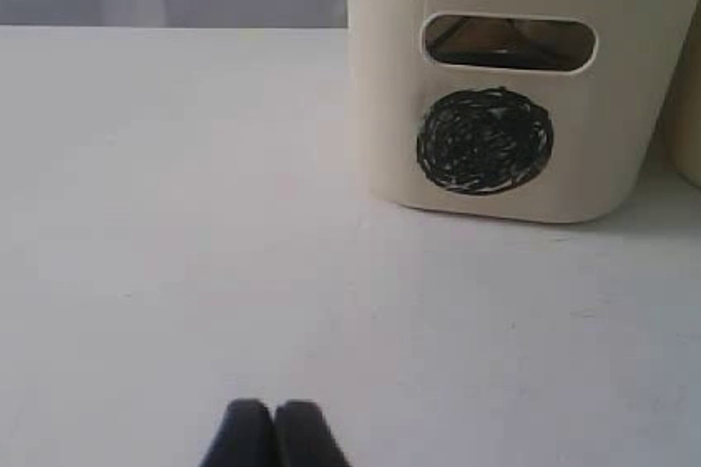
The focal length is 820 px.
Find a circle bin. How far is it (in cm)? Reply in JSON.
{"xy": [532, 145], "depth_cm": 41.3}
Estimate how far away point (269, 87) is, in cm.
60.7
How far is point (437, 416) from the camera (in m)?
0.339
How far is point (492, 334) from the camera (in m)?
0.379
